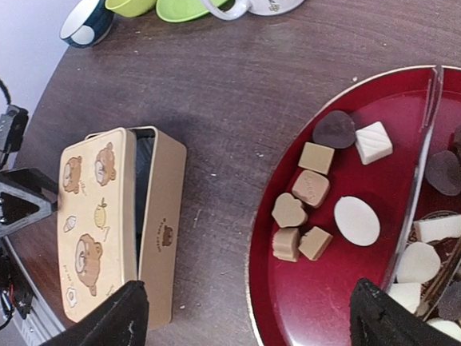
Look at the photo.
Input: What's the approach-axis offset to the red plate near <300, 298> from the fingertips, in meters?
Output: 0.065
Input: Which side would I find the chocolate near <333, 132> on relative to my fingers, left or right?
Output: right
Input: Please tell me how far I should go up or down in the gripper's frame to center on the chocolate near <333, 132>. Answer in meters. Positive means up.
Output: 0.020
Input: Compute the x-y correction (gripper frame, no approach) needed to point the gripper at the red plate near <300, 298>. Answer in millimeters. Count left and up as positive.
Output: (-43, -94)
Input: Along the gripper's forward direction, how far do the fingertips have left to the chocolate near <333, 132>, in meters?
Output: 0.130
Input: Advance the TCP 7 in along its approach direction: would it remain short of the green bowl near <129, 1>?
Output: yes
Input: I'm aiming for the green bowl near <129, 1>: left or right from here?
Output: left
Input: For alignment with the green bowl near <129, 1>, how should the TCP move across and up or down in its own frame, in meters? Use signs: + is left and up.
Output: (0.174, 0.158)
